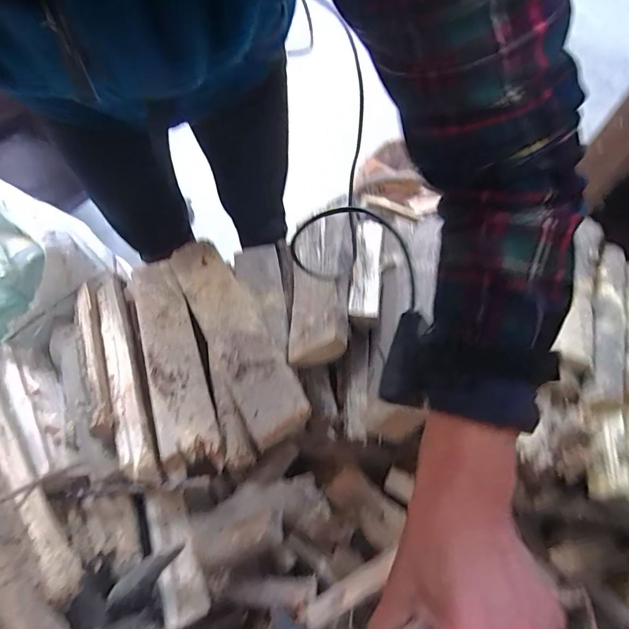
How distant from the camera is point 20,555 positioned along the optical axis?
0.383m

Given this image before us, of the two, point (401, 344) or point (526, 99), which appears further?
point (401, 344)

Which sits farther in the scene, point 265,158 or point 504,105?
point 265,158

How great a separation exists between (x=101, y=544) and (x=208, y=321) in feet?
0.840

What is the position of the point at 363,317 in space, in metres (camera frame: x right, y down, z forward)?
(0.058, 0.003, 0.502)

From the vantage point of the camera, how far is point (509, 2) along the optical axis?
17.4cm

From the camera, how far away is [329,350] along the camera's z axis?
450mm

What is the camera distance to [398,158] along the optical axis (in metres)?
1.236

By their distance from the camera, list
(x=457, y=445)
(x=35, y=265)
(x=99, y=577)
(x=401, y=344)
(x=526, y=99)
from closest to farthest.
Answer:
(x=526, y=99)
(x=457, y=445)
(x=401, y=344)
(x=99, y=577)
(x=35, y=265)

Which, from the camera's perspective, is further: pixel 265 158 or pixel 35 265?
pixel 265 158

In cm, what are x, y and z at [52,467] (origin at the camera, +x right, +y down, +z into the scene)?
(-27.8, 16.2, 44.4)

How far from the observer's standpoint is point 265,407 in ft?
1.349

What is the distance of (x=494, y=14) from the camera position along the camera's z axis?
0.177 metres

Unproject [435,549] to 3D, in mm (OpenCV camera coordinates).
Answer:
(64, 124, 222)

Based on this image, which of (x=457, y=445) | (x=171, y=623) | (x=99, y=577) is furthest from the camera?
(x=99, y=577)

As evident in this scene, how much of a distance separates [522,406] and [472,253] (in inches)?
3.69

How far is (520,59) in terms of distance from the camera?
0.631 ft

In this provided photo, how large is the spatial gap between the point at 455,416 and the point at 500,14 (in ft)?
0.657

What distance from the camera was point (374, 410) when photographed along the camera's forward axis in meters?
0.457

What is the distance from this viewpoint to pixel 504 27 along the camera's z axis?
0.180 meters

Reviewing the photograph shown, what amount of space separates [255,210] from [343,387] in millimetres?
381

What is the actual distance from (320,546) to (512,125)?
1.442 feet

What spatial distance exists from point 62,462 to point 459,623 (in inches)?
16.81
